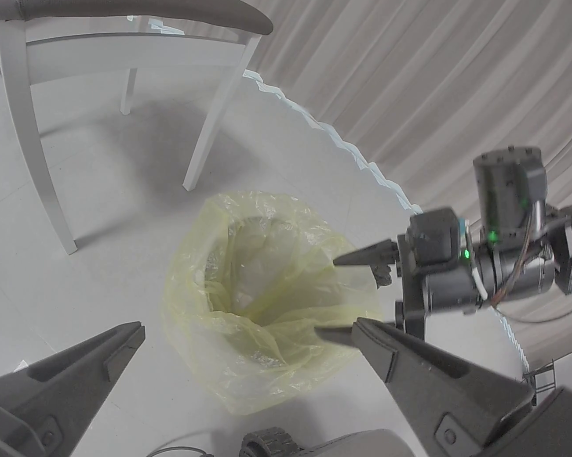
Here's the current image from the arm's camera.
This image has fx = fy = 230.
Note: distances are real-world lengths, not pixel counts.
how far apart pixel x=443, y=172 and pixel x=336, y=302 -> 1356 millimeters.
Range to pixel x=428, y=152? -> 1212 millimeters.
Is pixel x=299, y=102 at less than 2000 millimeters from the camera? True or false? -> True.
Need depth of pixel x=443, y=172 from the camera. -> 1257 millimeters.
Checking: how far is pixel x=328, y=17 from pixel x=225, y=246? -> 1327 millimeters.
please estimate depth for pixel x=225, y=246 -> 285 millimeters.
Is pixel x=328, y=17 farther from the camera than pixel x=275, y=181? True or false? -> True.
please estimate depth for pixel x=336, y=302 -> 340 millimeters.
